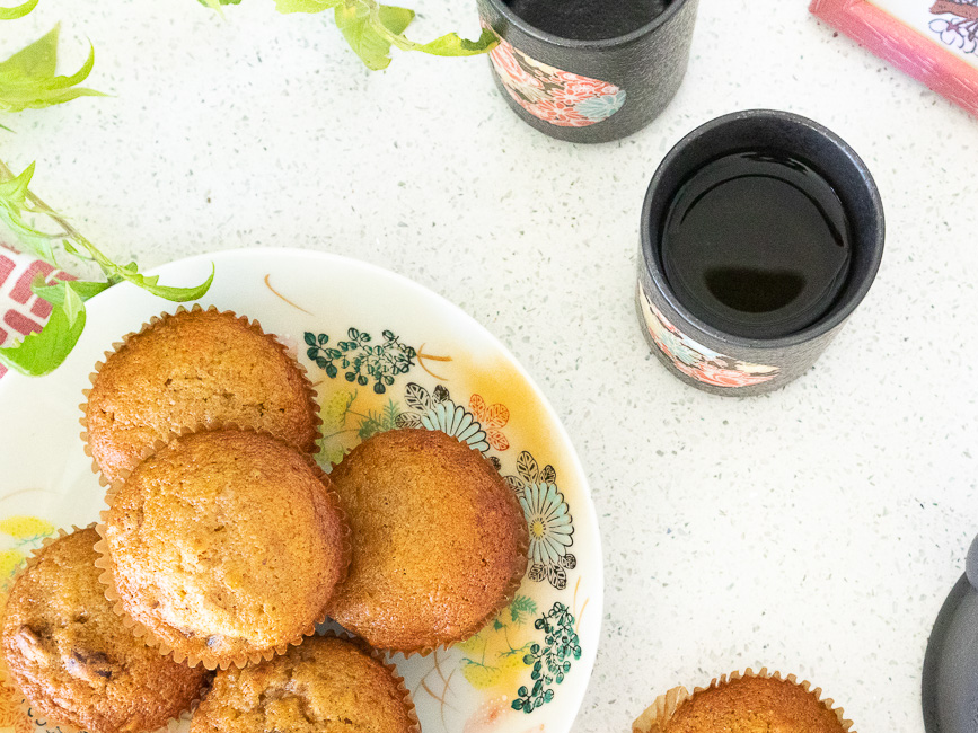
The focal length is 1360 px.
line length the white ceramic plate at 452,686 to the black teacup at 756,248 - 6.5 inches
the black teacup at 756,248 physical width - 2.8 inches
